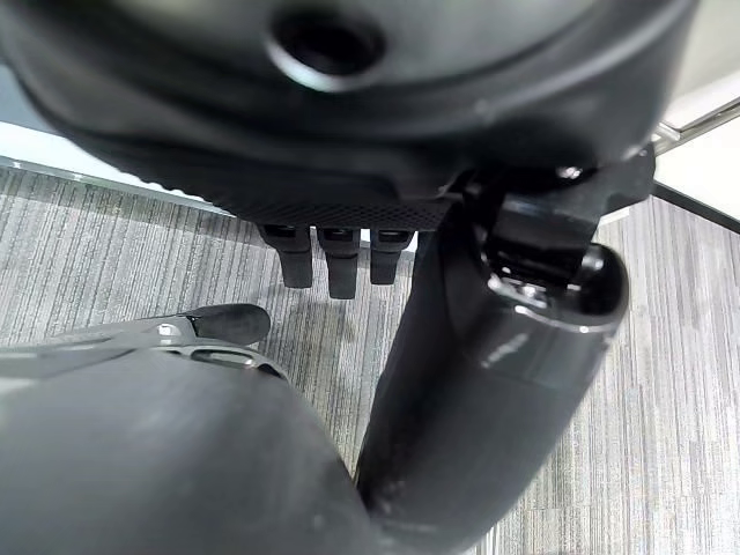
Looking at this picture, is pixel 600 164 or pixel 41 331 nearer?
pixel 600 164

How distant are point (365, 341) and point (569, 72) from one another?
570 millimetres

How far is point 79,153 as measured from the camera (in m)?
0.40

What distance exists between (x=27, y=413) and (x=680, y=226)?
49.43 inches

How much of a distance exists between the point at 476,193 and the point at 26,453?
0.15 m

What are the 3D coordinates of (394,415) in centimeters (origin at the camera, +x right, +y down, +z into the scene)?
(0.2, 2.7, 7.8)

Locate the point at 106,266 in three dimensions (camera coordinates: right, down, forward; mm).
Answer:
(-387, -35, 487)

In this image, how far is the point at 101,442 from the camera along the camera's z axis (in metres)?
0.12

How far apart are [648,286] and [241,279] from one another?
0.92 meters

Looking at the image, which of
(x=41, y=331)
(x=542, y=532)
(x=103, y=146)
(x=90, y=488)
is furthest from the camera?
(x=542, y=532)

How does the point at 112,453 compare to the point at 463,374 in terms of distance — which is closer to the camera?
the point at 463,374

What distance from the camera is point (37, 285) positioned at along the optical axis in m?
0.46

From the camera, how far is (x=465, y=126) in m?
0.05

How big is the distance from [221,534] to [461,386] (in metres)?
0.08

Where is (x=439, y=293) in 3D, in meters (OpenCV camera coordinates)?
(0.009, 0.000, 0.062)

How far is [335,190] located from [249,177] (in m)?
0.01

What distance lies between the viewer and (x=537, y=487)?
2.204ft

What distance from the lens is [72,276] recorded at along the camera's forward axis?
1.547 ft

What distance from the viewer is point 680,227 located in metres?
0.95

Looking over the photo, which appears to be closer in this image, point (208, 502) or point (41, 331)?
point (208, 502)

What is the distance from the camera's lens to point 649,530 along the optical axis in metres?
0.76

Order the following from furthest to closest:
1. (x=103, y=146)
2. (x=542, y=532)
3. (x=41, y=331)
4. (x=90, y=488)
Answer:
(x=542, y=532)
(x=41, y=331)
(x=90, y=488)
(x=103, y=146)

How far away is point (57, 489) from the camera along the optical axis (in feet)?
0.31
